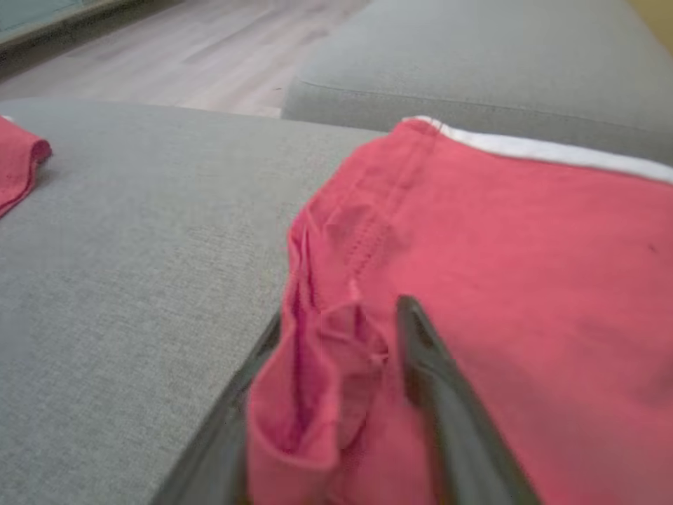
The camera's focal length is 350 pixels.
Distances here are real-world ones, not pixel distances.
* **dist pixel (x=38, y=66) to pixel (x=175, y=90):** 94.0 centimeters
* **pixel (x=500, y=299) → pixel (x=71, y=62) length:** 226.3 centimeters
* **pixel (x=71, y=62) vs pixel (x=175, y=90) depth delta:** 34.4 centimeters
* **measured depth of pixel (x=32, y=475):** 11.5 centimeters
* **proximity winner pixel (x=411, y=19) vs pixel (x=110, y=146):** pixel (x=110, y=146)
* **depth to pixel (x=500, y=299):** 12.5 centimeters
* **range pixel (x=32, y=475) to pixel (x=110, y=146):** 25.0 centimeters
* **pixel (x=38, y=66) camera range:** 169.8 centimeters
